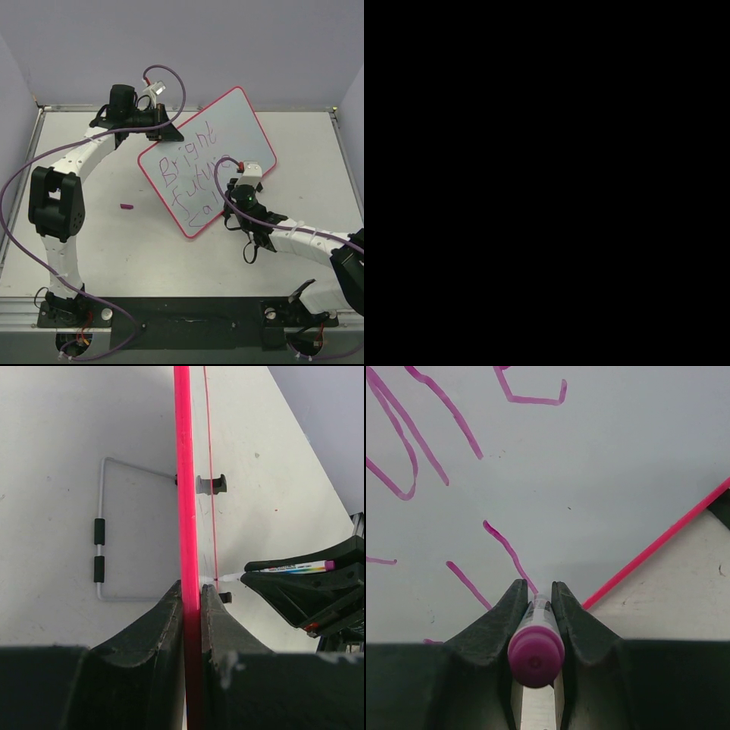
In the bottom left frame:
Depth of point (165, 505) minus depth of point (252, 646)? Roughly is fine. 13 inches
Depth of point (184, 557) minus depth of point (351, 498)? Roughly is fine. -25 inches
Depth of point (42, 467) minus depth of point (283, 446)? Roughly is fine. -11 inches
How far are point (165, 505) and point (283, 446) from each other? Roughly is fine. 13 inches
